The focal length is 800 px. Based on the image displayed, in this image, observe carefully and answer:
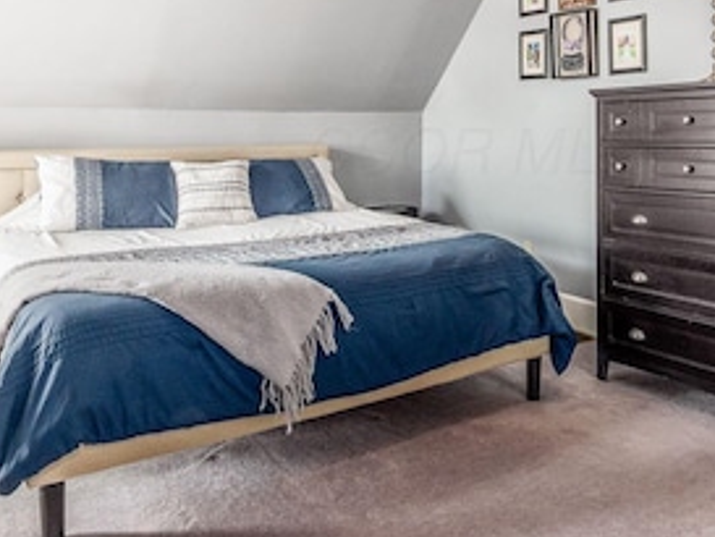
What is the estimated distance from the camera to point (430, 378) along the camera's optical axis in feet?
10.2

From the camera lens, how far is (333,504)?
264cm

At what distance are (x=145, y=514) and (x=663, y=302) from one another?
2.05 metres

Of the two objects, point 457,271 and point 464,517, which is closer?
point 464,517

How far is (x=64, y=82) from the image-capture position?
4.55 metres

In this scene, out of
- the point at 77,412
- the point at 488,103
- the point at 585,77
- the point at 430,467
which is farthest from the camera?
the point at 488,103

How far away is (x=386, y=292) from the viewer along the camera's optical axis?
291cm

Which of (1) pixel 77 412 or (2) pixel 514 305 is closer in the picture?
(1) pixel 77 412

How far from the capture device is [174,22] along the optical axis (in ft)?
14.3

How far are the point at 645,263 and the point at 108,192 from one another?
2.66 meters

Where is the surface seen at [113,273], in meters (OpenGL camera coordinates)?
(-0.77, 0.00, -2.77)

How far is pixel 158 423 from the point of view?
2.52m

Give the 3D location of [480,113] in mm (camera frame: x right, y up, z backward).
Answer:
(801, 1000, -5008)

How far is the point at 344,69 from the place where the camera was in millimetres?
5033

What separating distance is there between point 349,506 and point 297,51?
3014 millimetres

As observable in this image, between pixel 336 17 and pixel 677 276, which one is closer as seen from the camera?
pixel 677 276

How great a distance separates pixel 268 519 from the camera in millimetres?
2575

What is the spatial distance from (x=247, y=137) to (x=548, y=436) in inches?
119

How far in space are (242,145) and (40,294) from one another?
9.16ft

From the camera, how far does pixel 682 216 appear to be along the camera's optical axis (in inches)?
121

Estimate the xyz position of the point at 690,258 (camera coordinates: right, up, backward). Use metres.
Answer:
(1.34, 0.04, -3.07)

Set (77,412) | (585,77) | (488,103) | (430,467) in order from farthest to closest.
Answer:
(488,103) → (585,77) → (430,467) → (77,412)

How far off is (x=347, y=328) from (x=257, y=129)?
9.12ft
